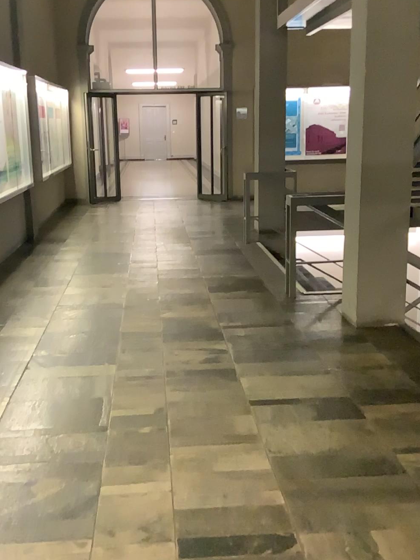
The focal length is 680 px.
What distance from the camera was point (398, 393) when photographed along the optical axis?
3871 millimetres

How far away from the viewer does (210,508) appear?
272cm

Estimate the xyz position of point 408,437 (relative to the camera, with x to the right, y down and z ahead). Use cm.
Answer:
(96, 76, 332)

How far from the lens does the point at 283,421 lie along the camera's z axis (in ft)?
11.5

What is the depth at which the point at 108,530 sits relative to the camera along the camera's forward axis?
257cm

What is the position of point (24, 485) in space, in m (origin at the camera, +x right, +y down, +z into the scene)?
(-0.79, 0.88, 2.89)

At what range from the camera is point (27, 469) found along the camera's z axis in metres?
3.02

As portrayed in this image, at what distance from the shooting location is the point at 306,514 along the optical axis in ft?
8.76

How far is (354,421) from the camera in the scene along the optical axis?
350cm

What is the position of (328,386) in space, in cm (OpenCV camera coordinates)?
(69, 62, 397)

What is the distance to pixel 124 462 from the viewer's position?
3079mm

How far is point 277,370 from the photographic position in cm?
423
